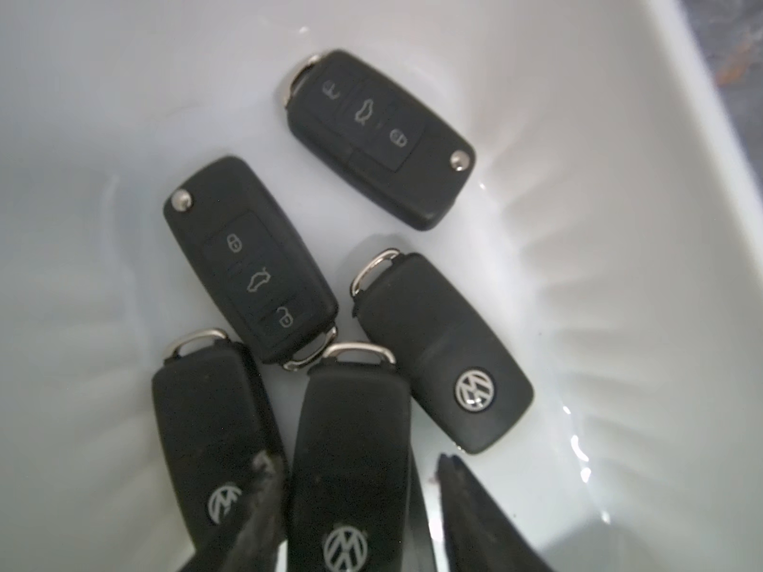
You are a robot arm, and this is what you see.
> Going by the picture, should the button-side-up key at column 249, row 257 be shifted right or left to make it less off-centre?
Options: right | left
right
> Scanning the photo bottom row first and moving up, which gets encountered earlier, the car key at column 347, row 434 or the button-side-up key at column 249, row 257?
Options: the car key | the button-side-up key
the car key
